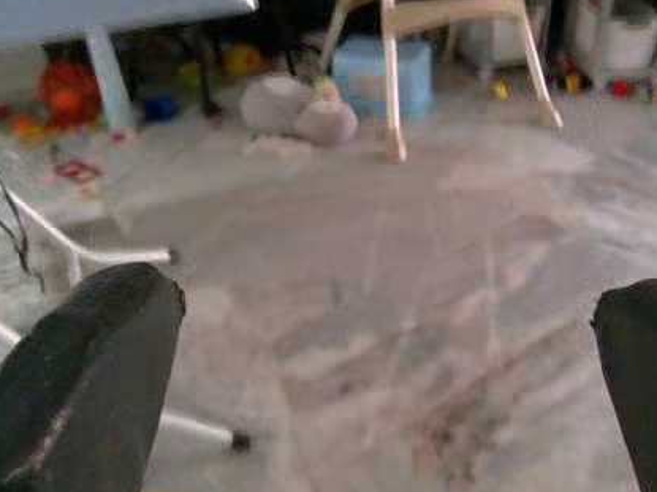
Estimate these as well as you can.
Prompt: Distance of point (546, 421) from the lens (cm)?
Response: roughly 100.5 cm

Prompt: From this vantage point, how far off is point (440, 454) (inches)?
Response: roughly 38.0 in

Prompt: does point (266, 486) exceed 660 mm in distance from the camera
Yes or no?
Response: yes

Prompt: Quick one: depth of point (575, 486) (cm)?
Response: roughly 91.0 cm

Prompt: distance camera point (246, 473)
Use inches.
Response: roughly 37.8 in

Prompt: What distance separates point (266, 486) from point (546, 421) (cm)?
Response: roughly 45.0 cm

